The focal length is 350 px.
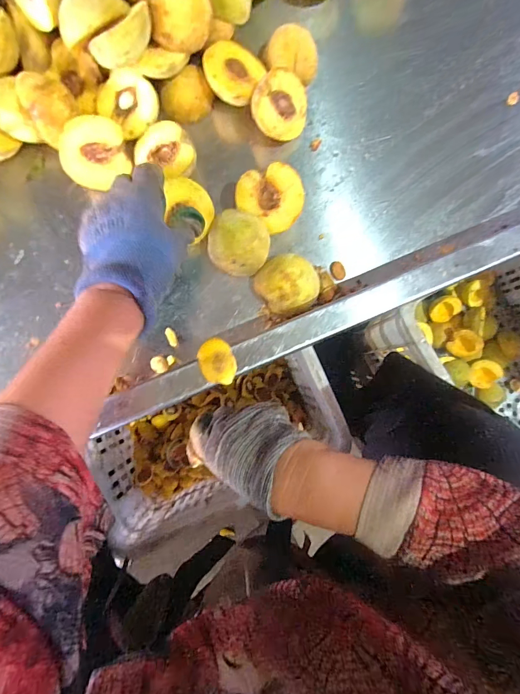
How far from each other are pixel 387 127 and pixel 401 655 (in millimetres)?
464

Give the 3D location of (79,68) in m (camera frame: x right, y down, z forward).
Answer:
(-0.174, -0.269, 0.336)

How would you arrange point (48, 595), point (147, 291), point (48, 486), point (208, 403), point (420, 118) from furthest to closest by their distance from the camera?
point (208, 403)
point (420, 118)
point (147, 291)
point (48, 486)
point (48, 595)

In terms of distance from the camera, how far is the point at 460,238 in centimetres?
36.2

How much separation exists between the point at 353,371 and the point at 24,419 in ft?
2.134

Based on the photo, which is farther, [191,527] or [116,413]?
[191,527]

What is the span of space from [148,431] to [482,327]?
0.685m

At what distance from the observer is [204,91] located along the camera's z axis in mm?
352

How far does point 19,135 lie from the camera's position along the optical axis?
33.8 centimetres

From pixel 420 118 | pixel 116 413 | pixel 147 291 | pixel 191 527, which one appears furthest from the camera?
pixel 191 527

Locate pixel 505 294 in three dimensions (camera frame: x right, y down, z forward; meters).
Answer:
(0.527, -0.113, 0.745)

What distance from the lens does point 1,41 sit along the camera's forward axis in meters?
0.305

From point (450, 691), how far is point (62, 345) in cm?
29.4

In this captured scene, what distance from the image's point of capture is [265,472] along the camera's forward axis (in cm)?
26.9

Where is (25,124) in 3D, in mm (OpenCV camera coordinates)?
(-222, -211, 330)

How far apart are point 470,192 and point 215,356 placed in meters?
0.323

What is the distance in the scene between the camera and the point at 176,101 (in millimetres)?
352

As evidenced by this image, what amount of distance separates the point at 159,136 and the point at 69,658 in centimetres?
39.4

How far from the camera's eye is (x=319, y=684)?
21.2 cm

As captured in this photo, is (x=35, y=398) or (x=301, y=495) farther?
(x=301, y=495)

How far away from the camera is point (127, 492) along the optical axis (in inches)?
21.35

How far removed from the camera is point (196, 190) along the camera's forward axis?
1.092ft
